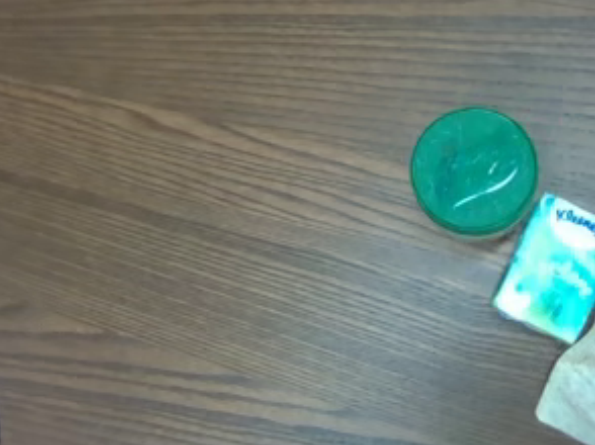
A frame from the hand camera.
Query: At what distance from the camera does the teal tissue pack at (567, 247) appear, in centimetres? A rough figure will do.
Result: 37 centimetres
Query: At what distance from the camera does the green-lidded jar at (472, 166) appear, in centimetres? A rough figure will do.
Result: 34 centimetres
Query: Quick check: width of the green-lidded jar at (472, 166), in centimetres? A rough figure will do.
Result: 6 centimetres
